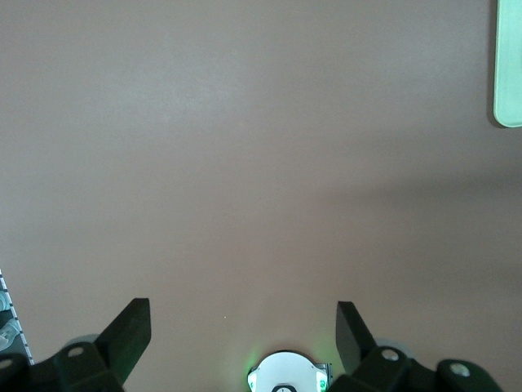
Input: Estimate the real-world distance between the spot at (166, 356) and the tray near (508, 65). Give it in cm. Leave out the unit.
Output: 92.5
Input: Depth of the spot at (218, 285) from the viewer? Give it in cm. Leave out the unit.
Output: 69.8
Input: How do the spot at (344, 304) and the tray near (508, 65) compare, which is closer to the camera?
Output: spot at (344, 304)
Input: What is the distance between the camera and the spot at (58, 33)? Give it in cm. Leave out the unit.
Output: 58.7
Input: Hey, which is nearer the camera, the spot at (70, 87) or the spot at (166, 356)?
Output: spot at (70, 87)
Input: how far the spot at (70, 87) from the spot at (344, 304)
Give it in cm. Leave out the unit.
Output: 67.8
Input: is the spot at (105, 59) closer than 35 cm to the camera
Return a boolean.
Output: false
